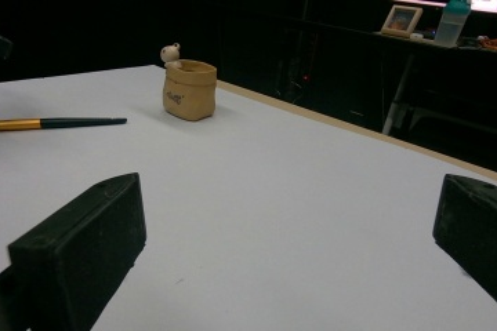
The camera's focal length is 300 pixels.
the small tan cup grip opening	7.8 cm
camera range to the small tan cup	43.2 cm
depth to the makeup brush	39.3 cm
camera-to-gold ferrule distance	36.9 cm
